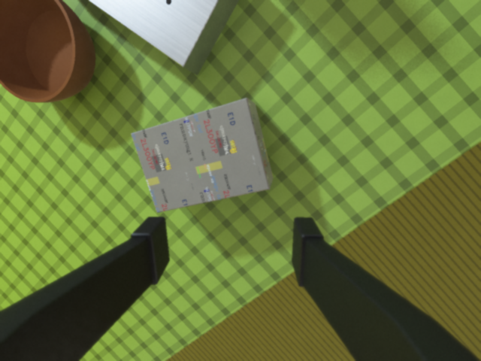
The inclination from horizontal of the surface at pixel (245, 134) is 0 deg.
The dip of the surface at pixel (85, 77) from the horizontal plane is 70 deg.
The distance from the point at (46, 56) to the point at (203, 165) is 18.7 cm.
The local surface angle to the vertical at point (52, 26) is 90 deg.
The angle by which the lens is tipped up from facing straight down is 16 deg.
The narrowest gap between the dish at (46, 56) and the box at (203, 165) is 7.0 cm.
